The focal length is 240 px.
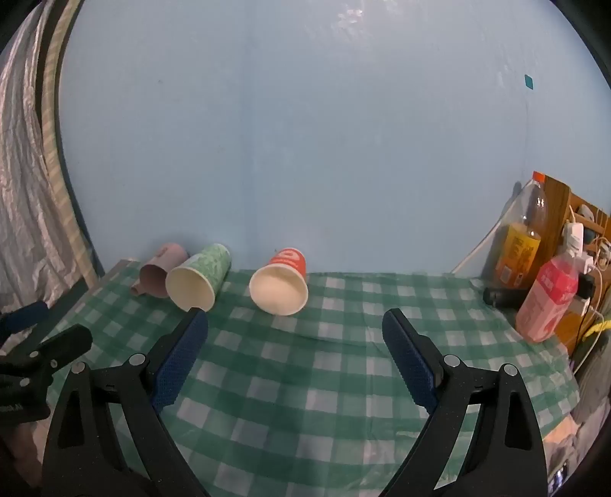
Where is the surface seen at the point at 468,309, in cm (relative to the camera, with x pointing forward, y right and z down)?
(33.8, 31.2, 11.2)

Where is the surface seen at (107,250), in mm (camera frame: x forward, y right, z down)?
(489, -515, 6)

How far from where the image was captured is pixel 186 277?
1.098 ft

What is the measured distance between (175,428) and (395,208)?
1.483 feet

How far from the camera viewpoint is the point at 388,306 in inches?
14.50

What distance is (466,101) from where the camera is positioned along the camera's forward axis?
26.7 cm

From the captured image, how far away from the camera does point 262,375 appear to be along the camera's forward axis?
0.257 meters

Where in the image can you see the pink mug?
(159,273)

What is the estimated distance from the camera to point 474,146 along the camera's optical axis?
0.992ft

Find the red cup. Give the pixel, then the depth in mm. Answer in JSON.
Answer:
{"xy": [281, 283], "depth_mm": 349}

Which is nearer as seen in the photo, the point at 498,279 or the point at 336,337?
the point at 336,337

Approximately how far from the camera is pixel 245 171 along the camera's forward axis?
0.375 m

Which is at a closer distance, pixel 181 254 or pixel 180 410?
pixel 180 410

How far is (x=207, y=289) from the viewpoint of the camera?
33.9cm

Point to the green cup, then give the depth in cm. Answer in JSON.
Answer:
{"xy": [199, 281], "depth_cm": 33.9}

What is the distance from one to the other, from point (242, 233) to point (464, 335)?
42.9 cm

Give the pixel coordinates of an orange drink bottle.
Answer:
[521, 245]

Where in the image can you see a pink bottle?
(550, 302)

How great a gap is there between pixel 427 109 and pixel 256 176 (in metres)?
0.312

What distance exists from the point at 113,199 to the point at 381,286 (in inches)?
24.09

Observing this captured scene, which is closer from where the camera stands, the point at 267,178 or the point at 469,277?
the point at 267,178

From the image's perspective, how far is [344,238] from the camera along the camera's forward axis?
417 mm
